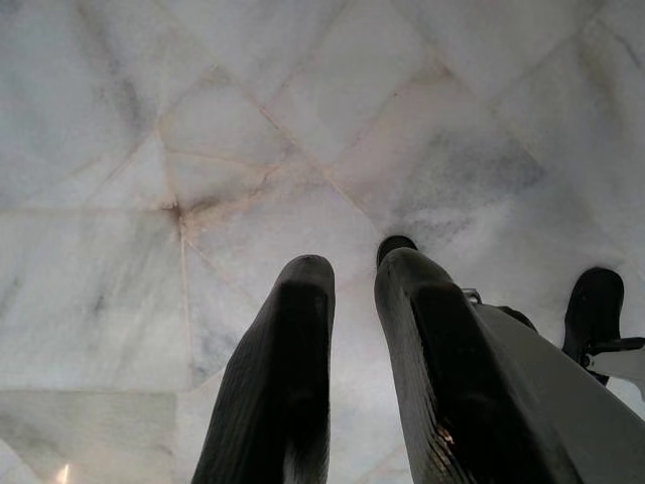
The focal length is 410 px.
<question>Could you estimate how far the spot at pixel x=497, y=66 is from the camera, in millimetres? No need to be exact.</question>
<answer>617 mm</answer>
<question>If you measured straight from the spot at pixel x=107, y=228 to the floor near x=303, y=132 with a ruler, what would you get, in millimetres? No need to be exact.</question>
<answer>370 mm</answer>
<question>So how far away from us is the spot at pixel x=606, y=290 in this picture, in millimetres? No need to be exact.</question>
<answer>609 mm</answer>
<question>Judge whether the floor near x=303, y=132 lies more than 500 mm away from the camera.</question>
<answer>Yes</answer>
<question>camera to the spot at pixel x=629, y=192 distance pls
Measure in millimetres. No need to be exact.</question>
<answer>614 mm</answer>
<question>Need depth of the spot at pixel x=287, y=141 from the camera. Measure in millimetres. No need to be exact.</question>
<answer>652 mm</answer>
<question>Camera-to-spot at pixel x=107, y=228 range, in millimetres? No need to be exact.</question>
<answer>693 mm</answer>
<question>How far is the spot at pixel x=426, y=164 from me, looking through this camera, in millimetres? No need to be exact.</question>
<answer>636 mm</answer>
